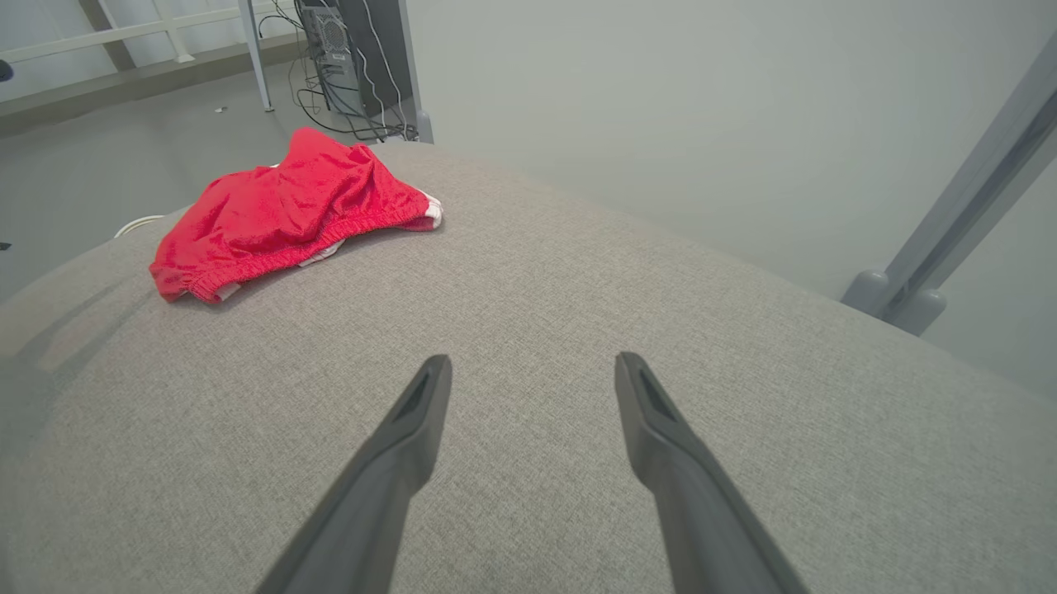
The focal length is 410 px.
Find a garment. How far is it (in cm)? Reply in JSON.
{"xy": [290, 210], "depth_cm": 32.6}
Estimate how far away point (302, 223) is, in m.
0.315
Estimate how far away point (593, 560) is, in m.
0.174
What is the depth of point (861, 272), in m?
0.575
